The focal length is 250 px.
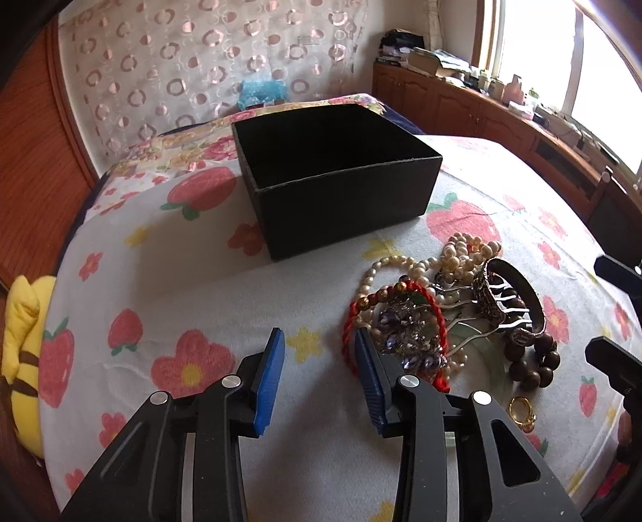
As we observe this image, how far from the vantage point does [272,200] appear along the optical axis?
12.3 centimetres

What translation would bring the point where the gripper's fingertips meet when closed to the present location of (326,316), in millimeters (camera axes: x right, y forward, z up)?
(3, 6, 11)

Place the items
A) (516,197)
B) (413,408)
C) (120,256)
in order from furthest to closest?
1. (516,197)
2. (120,256)
3. (413,408)

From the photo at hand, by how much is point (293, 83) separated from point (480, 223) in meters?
1.987

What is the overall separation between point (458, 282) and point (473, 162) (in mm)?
222

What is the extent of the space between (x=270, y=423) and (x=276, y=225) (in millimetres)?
105

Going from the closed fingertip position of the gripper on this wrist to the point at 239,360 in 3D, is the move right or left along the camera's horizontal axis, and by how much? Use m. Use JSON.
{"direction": "left", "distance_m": 0.043}

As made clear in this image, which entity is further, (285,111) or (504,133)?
(504,133)

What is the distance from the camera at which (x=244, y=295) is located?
0.144 metres

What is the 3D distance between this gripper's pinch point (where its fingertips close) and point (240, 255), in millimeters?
79

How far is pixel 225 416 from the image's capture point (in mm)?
61

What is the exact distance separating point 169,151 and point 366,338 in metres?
1.185

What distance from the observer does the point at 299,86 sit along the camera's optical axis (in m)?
1.533

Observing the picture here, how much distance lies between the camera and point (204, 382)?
0.112m

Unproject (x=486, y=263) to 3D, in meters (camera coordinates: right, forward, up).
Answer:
(0.096, 0.121, 0.006)

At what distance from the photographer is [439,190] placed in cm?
20.9

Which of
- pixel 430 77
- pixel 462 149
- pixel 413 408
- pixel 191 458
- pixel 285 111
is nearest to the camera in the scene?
pixel 413 408

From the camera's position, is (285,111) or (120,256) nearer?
(120,256)

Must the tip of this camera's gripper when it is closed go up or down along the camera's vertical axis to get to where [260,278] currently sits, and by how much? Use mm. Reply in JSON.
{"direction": "up", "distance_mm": 32}

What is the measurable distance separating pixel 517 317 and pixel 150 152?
1.297 m

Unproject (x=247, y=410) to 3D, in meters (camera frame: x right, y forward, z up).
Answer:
(-0.024, 0.069, -0.045)

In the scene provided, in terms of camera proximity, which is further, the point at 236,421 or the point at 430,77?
the point at 430,77

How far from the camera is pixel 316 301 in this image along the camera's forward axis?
0.142 meters

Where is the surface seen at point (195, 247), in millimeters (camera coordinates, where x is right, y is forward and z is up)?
(-94, 168, 19)

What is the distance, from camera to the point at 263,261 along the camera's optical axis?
0.523 feet

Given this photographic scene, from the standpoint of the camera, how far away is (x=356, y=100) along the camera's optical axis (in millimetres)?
1092

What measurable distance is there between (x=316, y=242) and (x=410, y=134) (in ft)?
0.362
